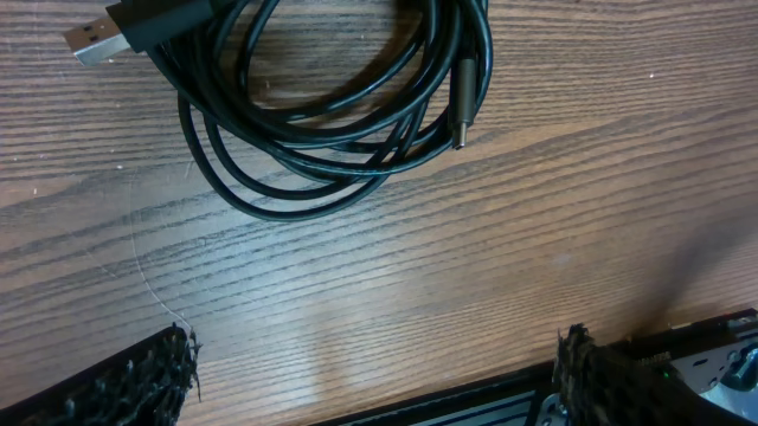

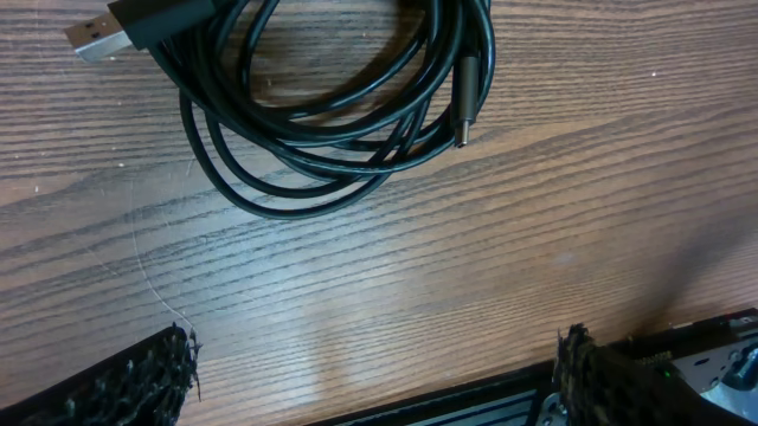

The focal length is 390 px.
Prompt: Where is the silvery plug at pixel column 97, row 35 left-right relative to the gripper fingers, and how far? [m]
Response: 0.074 metres left

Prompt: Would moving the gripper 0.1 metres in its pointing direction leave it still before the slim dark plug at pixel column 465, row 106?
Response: no

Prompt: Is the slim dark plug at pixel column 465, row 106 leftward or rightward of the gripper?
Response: right

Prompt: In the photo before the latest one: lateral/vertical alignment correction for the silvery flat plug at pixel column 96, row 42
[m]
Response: 0.073 metres left, 0.069 metres up

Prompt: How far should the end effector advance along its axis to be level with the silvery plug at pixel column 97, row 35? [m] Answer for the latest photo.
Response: 0.040 metres

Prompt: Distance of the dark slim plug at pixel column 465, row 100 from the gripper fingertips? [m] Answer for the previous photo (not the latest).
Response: 0.080 metres

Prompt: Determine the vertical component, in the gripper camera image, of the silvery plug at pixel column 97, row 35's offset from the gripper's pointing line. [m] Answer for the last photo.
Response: 0.070 metres up

